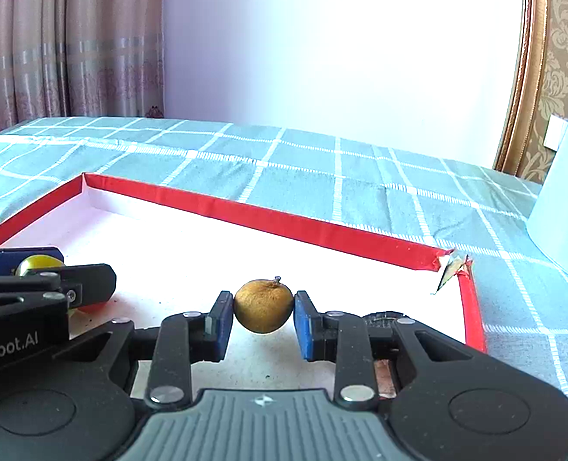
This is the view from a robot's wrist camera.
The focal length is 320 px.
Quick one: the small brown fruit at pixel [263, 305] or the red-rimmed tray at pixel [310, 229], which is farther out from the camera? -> the red-rimmed tray
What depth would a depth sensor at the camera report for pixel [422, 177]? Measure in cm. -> 40.7 cm
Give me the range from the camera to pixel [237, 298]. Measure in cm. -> 13.6 cm
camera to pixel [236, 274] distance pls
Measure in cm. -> 21.4 cm
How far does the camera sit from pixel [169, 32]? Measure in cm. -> 102.2 cm
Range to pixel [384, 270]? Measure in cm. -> 21.4 cm
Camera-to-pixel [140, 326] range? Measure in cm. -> 16.7 cm
